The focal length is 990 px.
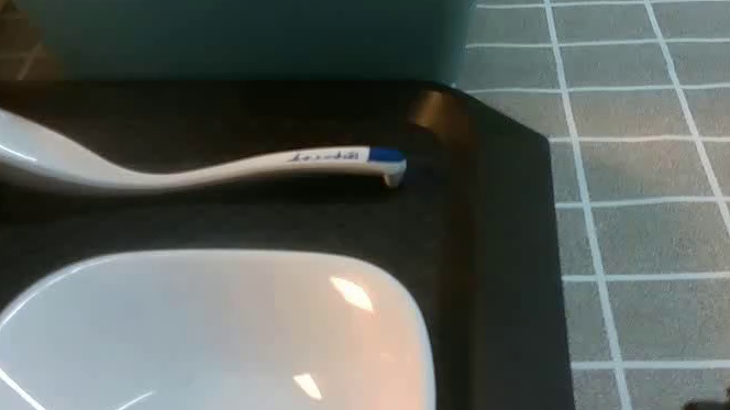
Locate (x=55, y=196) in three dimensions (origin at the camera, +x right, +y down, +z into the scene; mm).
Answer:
(-116, -3, 390)

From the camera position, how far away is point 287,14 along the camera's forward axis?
398 millimetres

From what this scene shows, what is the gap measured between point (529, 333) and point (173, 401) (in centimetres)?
10.6

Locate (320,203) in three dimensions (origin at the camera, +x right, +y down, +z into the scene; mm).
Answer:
(-16, 0, 373)

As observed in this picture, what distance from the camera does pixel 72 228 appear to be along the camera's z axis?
374 millimetres

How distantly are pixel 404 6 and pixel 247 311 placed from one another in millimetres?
149

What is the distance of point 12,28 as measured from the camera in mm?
512

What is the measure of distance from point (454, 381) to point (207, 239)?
11.9 cm

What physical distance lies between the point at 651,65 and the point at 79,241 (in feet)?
0.832

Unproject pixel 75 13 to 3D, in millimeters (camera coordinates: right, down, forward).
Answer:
(-113, -75, 404)

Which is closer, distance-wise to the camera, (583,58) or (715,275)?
(715,275)

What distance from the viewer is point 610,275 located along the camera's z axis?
13.25 inches

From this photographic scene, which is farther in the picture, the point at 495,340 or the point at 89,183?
the point at 89,183

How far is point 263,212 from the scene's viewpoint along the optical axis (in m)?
0.372

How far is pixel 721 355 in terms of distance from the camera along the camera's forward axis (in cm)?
30.4

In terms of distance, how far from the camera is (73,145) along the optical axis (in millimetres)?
395

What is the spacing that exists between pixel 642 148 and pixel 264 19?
15.9cm

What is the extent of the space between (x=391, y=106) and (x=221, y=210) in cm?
8.7

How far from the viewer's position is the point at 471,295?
0.970 feet

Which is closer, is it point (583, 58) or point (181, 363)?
point (181, 363)

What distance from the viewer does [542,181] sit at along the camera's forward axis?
329mm
